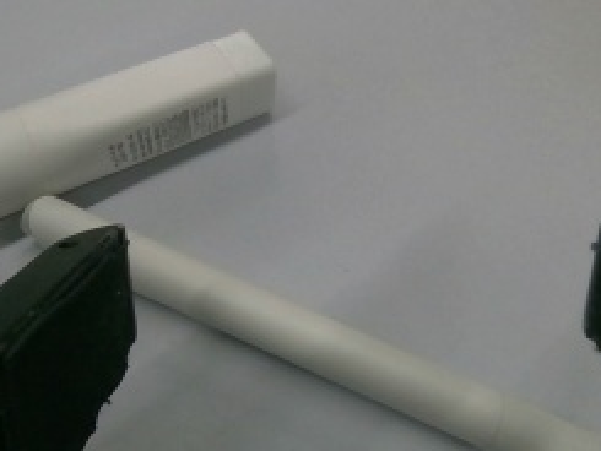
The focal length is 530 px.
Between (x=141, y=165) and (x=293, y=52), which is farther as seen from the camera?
(x=293, y=52)

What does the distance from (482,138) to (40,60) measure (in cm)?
14.5

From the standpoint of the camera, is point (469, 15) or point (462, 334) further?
point (469, 15)

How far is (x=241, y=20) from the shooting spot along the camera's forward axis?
189 millimetres

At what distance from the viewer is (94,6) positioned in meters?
0.19

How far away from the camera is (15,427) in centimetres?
5.9

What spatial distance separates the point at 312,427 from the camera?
119mm

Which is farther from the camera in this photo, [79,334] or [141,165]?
[141,165]

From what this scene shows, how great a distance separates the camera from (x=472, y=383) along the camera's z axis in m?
0.12

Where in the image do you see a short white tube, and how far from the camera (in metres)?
(104,143), 0.136 metres

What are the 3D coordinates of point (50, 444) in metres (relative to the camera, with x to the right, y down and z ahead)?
(-0.031, 0.027, 0.065)

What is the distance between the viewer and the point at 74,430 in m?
0.07

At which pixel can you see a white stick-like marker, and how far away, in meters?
[312,346], 0.118 meters

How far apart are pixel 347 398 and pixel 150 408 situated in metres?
0.04

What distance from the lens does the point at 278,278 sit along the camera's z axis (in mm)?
137

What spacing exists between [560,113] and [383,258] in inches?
3.40

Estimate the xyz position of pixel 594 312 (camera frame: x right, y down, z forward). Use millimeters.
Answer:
(49, 15, 89)

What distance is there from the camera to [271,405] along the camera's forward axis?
0.396 ft

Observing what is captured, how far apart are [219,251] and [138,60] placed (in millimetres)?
78
